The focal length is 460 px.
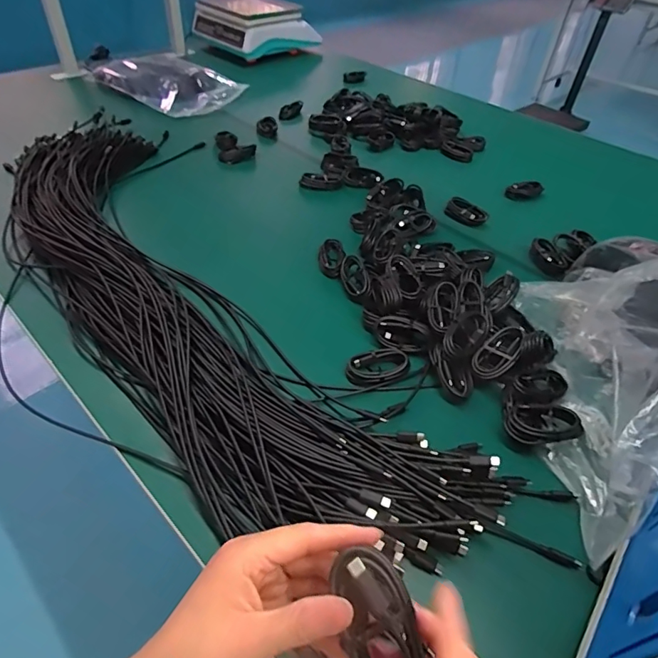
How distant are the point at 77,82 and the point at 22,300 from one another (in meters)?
0.801

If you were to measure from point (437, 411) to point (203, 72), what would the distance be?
3.317 ft

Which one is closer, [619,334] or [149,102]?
[619,334]

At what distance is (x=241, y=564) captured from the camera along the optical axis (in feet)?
0.807

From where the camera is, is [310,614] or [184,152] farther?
[184,152]

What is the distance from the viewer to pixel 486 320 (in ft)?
1.836

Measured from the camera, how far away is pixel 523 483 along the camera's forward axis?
17.52 inches

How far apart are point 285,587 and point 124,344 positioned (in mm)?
338

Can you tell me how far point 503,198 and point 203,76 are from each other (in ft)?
2.507

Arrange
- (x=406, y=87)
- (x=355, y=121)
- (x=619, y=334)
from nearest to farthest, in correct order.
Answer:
(x=619, y=334) < (x=355, y=121) < (x=406, y=87)

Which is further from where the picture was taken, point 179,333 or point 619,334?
point 619,334

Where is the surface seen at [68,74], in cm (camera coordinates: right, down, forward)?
(-64.9, -63.5, 111.2)

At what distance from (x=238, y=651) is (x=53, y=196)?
659 millimetres

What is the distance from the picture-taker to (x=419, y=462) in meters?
0.438

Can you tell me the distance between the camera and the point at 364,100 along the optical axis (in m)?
1.054

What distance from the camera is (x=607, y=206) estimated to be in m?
0.859

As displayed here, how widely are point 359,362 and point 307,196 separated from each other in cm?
39.7

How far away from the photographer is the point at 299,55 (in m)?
1.280

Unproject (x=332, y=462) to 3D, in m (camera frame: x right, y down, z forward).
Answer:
(0.003, 0.123, 0.426)

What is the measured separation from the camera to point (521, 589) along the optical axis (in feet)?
1.390

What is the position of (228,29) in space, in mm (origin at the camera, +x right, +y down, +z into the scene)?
(-283, -846, 1260)

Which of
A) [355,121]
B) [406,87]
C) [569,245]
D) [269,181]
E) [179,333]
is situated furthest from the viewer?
[406,87]

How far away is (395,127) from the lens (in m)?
0.974
